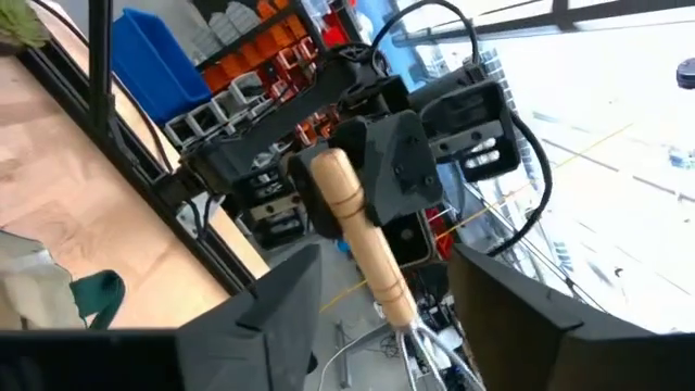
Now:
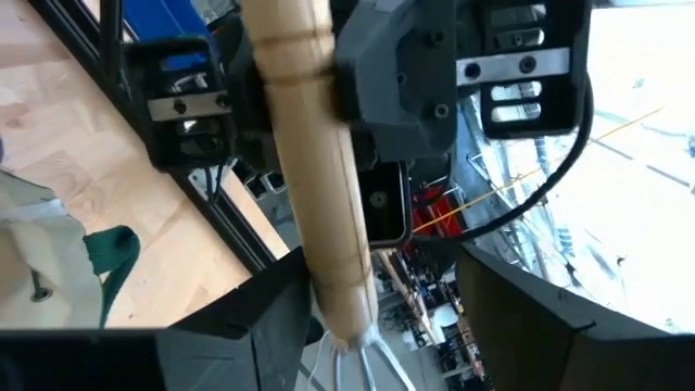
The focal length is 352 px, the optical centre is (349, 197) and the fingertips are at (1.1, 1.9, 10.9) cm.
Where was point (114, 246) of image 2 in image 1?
[100, 289]
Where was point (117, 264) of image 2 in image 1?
[103, 306]
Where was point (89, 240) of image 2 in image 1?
[75, 286]
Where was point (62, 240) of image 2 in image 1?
[50, 288]
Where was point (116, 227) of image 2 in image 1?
[102, 272]
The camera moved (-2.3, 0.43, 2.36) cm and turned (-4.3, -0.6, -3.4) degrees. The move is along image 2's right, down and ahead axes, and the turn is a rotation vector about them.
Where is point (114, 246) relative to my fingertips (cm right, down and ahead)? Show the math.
In image 1: (100, 289)
Lens distortion: small
Corrected for the turn = (100, 289) rotated by (4.3, 0.6, 3.4) degrees = (105, 246)
Disparity in x = 105 − 114 = -9 px, too small to triangulate
Depth by eye ≈ 23.2 cm
Right of the camera ≈ -15.7 cm
Down from the camera ≈ 3.2 cm
From the fingertips = (right, down, depth) − fingertips = (-15.7, 3.2, 23.2) − (1.1, 1.9, 10.9) = (-16.8, 1.3, 12.3) cm
If I closed now, would that point be between the fingertips? no
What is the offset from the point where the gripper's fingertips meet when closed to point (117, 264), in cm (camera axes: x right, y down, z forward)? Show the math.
In image 1: (103, 306)
Lens distortion: small
Corrected for the turn = (103, 306) rotated by (4.3, 0.6, 3.4) degrees = (108, 263)
Disparity in x = 108 − 117 = -9 px, too small to triangulate
Depth by eye ≈ 23.1 cm
Right of the camera ≈ -15.4 cm
Down from the camera ≈ 4.4 cm
From the fingertips = (right, down, depth) − fingertips = (-15.4, 4.4, 23.1) − (1.1, 1.9, 10.9) = (-16.5, 2.5, 12.2) cm
If I closed now, would that point be between the fingertips? no
